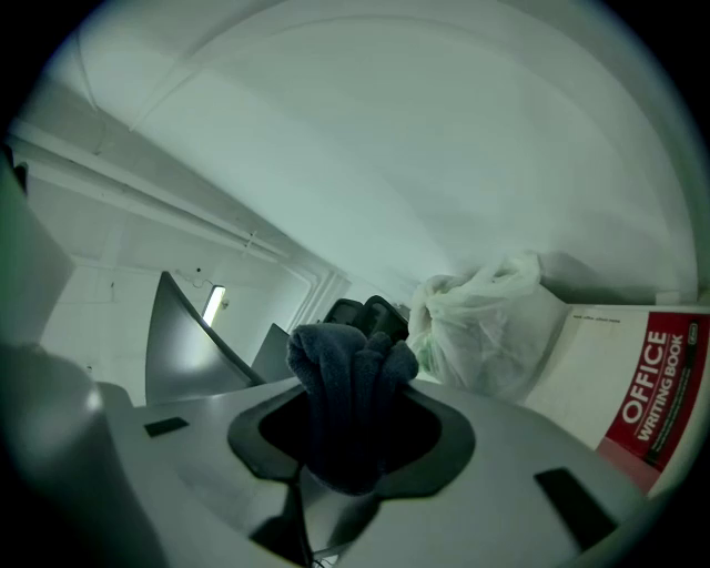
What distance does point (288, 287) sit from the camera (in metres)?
3.313

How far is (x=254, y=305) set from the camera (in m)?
3.368

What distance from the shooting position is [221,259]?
7.566 feet

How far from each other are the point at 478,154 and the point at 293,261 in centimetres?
332.9

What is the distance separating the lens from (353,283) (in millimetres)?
3308

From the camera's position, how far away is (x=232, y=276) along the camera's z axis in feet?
8.769

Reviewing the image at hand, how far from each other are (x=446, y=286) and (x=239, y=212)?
289.8 cm

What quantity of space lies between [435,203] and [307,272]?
2.994m

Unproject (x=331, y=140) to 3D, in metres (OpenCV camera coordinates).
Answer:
(-0.033, -0.209, 0.189)

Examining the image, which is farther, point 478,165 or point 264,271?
point 264,271

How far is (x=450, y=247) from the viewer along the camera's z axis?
11.71 inches

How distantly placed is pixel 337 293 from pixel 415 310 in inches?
119.85

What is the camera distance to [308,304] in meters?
3.091

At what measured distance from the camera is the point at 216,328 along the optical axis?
2.789 metres

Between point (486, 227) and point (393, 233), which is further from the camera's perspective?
point (393, 233)

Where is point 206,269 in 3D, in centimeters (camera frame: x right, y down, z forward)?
(-233.5, -31.8, 213.9)
